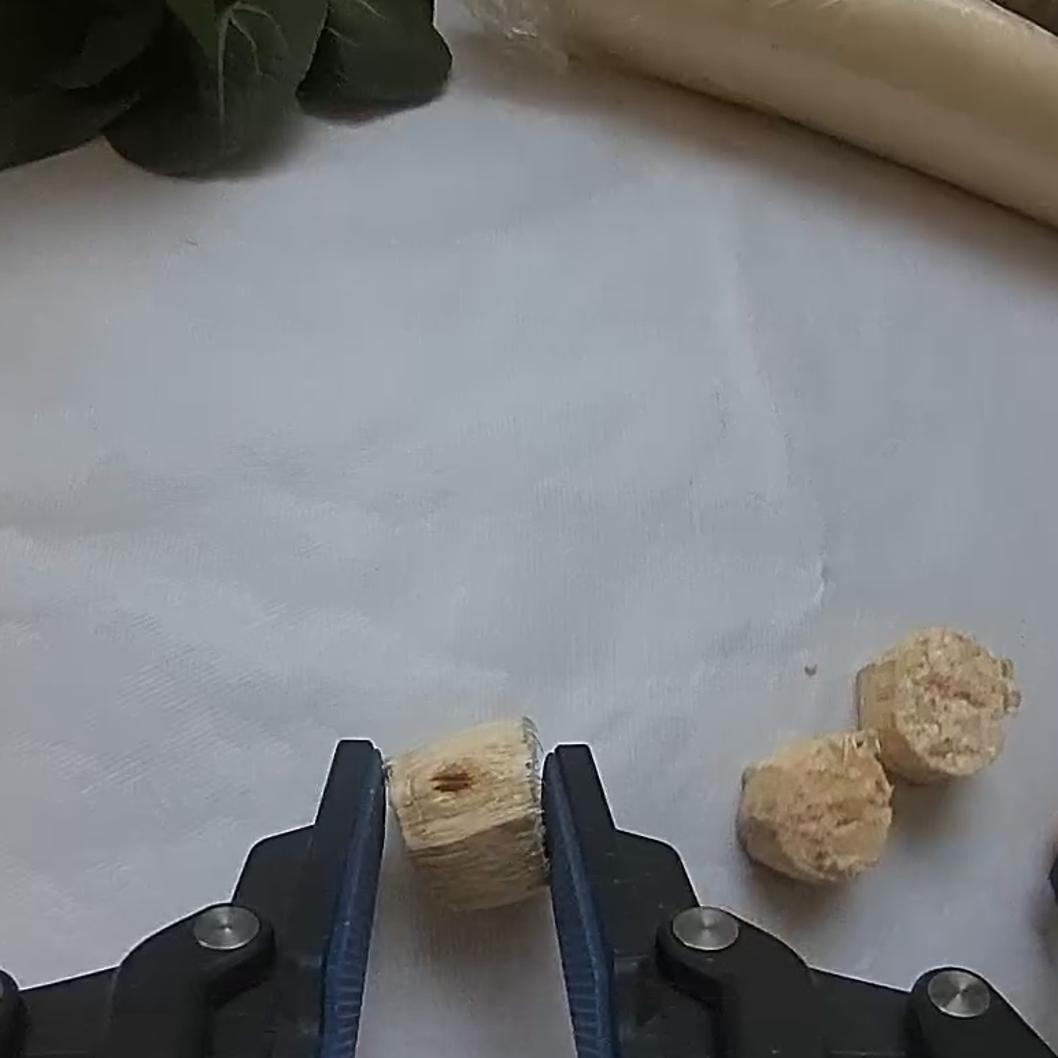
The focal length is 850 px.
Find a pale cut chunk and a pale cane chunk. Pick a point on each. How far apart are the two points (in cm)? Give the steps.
Pale cut chunk: at (465, 792), depth ≈ 11.1 cm
Pale cane chunk: at (814, 812), depth ≈ 12.8 cm
Offset in the image plane ≈ 5.9 cm
Depth offset = 12.8 - 11.1 = 1.7 cm
Straight-line distance = √(offset in the image plane² + depth offset²) = √(5.9² + 1.7²) = 6.1 cm
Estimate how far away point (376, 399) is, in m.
0.17
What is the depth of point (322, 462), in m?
0.16
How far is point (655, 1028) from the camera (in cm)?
7.0
